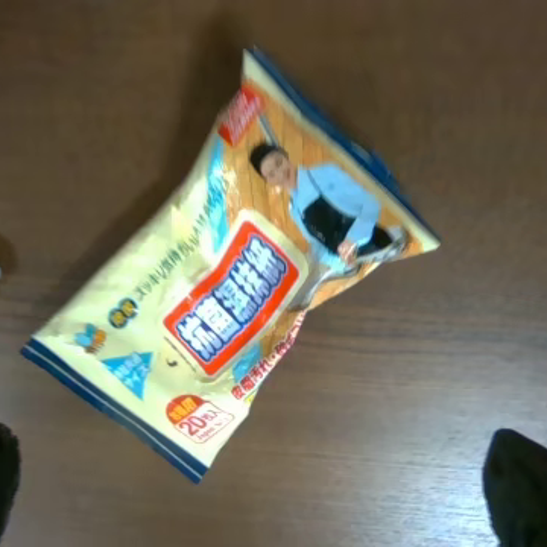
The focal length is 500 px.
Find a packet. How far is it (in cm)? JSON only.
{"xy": [286, 219], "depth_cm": 24.3}
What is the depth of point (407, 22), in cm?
28.0
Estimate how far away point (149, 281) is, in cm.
28.1
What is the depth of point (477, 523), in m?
0.314
